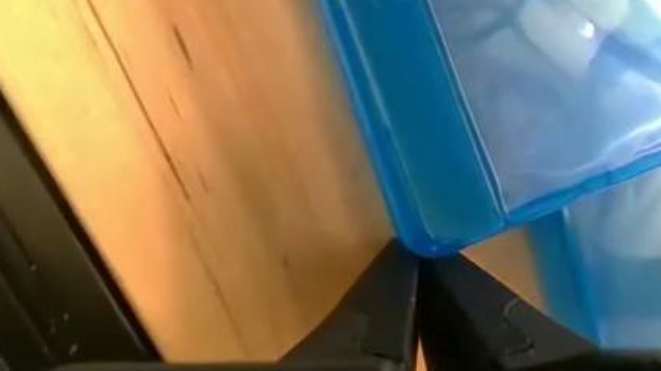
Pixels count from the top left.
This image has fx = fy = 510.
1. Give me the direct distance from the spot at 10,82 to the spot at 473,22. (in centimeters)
8.1 centimeters
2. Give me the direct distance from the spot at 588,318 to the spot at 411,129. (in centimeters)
6.1 centimeters
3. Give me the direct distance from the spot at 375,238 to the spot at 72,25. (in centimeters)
6.0 centimeters
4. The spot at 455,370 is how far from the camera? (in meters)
0.073 meters
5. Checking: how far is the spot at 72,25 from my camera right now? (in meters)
0.077 meters
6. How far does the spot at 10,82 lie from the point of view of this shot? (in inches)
3.0 inches
